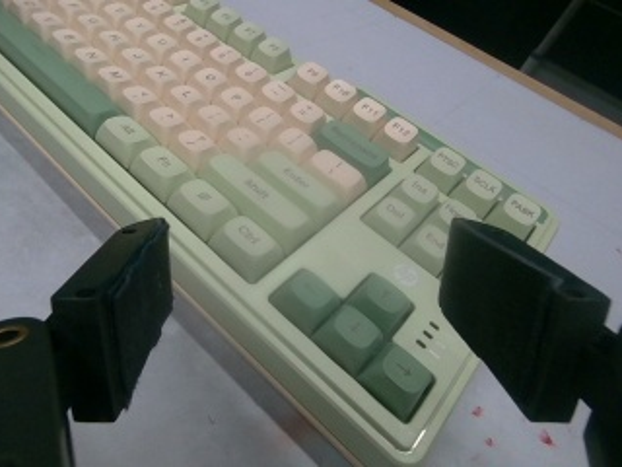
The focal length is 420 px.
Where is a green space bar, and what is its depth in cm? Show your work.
Pixel: (57, 78)
Edges: (26, 73), (50, 48)
Apparent span = √((50 - 26)² + (73 - 48)²) = 35 px
Physical span ≈ 1.7 cm
Depth = focal length · physical span / apparent span = 420 · 1.7 / 35 = 20.4 cm
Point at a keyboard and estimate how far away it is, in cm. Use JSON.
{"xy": [208, 133], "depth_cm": 18.7}
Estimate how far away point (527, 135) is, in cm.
32.2
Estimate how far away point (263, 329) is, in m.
0.138
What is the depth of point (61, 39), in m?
0.203
